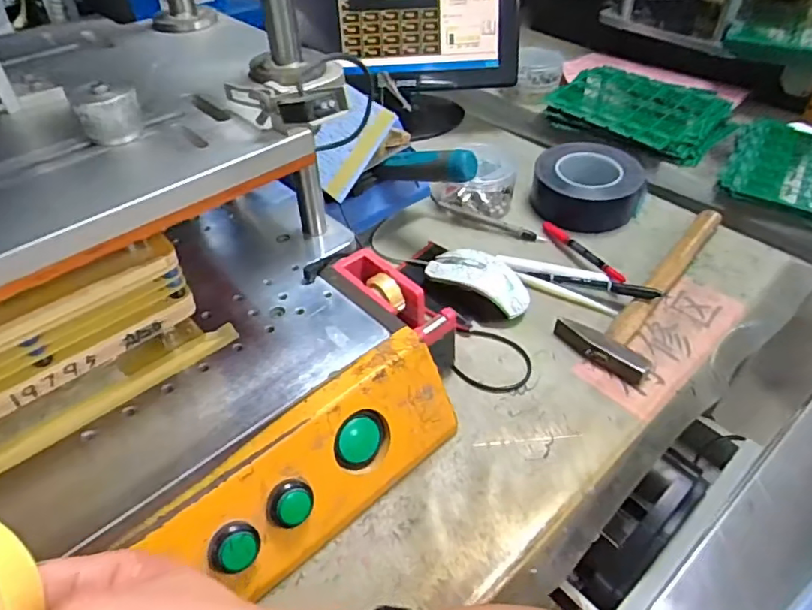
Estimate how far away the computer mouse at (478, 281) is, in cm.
58.9
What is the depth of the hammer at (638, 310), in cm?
60.2
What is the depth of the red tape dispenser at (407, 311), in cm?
52.3
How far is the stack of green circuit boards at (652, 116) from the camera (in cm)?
89.4
